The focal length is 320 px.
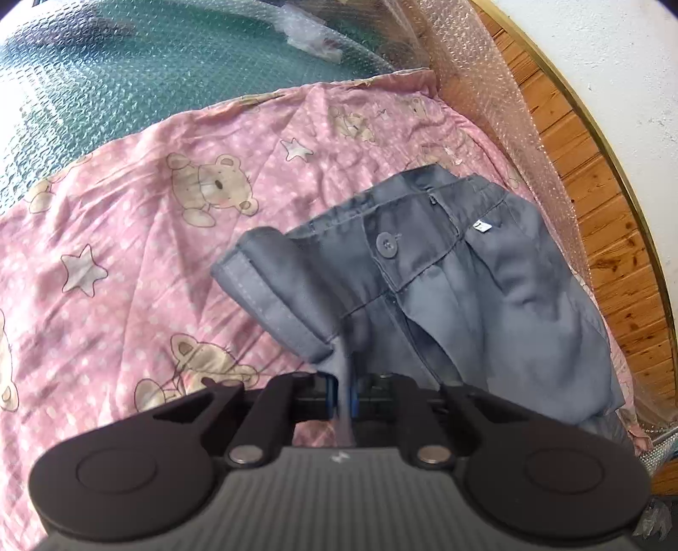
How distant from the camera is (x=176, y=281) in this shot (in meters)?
0.15

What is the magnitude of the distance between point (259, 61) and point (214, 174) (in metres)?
0.20

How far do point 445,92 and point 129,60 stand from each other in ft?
1.61

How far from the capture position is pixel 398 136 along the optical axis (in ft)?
1.17

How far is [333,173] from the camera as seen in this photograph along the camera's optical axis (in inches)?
10.13

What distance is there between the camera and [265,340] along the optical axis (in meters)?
0.17

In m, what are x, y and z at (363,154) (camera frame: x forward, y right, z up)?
(0.295, 0.022, 0.129)

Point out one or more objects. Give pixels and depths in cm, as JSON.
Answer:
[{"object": "small white tag", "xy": [483, 227], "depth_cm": 28.3}, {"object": "wooden panel", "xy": [610, 237], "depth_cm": 46.2}]

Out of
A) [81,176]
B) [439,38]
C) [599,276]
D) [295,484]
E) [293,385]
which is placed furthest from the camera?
[599,276]

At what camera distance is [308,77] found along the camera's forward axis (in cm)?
32.4

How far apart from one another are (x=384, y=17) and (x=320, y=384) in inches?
20.22

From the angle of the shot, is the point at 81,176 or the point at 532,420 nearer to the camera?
the point at 532,420

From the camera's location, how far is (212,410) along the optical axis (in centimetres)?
7.4

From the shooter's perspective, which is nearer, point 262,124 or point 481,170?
point 262,124

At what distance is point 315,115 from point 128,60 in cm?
20.3

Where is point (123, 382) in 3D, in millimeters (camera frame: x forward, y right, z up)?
(117, -104, -47)

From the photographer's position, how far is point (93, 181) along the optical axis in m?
0.13

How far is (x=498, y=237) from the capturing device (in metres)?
0.28
